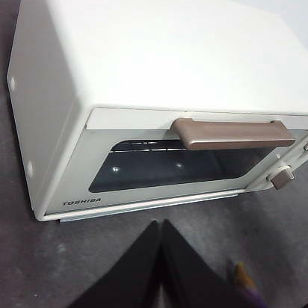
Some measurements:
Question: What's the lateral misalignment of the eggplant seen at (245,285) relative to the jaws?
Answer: Relative to the jaws, the side-to-side position of the eggplant seen at (245,285) is 10.1 cm to the right.

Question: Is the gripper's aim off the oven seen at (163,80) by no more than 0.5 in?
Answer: No

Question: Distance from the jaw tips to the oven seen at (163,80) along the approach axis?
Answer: In the pointing direction, the distance still to close between the jaws and the oven seen at (163,80) is 17.1 cm.

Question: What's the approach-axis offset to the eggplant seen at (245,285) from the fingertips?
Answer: Moving straight along its axis, the tool tip reaches the level of the eggplant seen at (245,285) after 22.4 cm.

